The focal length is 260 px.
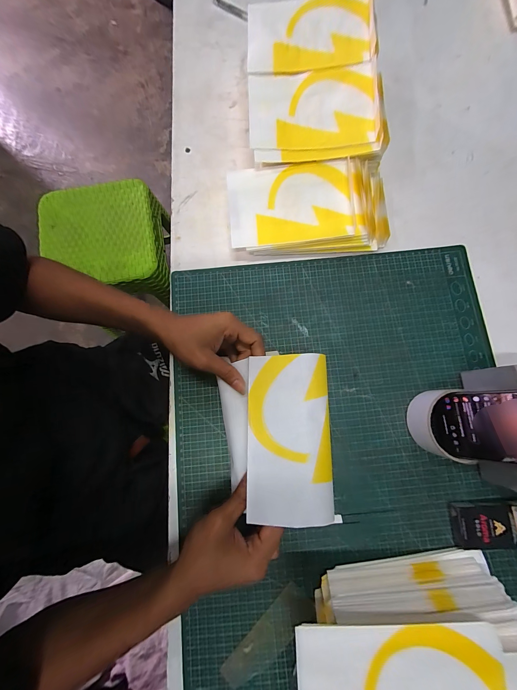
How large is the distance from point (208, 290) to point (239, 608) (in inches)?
16.08

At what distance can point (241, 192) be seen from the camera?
1.255 feet

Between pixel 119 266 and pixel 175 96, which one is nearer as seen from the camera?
pixel 175 96

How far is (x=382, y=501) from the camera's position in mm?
334

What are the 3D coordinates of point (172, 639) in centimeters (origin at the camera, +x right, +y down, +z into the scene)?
(-10.4, 35.5, 31.4)

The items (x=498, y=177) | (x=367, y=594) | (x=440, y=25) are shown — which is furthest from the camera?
(x=440, y=25)

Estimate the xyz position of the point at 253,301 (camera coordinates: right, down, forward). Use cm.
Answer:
(-0.8, -6.4, 38.5)

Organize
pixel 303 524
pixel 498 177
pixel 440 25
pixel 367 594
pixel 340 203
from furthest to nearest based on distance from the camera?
pixel 440 25, pixel 498 177, pixel 340 203, pixel 367 594, pixel 303 524

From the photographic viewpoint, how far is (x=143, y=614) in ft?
0.816

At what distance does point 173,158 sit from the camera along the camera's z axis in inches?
17.48

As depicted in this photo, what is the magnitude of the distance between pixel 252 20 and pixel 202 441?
62.0 centimetres

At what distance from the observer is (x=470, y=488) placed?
0.337 metres

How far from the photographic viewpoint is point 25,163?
1.278 meters

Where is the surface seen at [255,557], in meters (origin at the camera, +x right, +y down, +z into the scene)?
(-0.003, 0.203, 0.249)

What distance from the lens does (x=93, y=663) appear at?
25.3 centimetres

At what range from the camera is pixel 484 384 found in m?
0.310

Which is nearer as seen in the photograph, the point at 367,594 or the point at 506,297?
the point at 367,594

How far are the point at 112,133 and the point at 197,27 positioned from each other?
1.067 metres

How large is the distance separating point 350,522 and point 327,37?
2.205 feet

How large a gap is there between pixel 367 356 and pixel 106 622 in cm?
41.9

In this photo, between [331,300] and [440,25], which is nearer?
[331,300]

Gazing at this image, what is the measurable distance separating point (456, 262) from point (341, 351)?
0.753 feet

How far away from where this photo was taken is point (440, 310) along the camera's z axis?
0.382 meters
